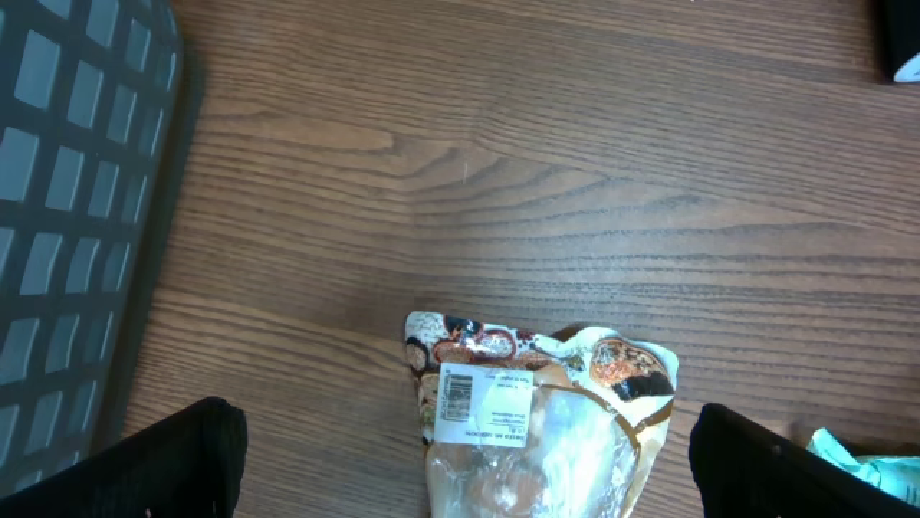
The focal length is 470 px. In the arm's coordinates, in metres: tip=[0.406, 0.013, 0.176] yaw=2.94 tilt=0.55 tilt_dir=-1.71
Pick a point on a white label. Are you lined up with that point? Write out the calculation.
White label: pixel (483, 394)
Going straight down, the gripper lands at: (472, 350)
Error right in the picture ≈ 0.007 m
Error up in the picture ≈ -0.022 m
Picture right, in the arm's axes = (cos(yaw), sin(yaw)) = (cos(2.94), sin(2.94)) = (-0.980, 0.200)
Picture up, in the arm's axes = (-sin(yaw), cos(yaw)) = (-0.200, -0.980)
Move = error right * picture right + error up * picture up = 0.007 * (-0.980, 0.200) + (-0.022) * (-0.200, -0.980) = (-0.002, 0.023) m
Target = tip + move = (0.406, 0.013) + (-0.002, 0.023) = (0.404, 0.036) m
Length of the move = sqrt((-0.002)^2 + 0.023^2) = 0.023 m
Lined up (within 0.02 m)? 0.023 >= 0.02, so no
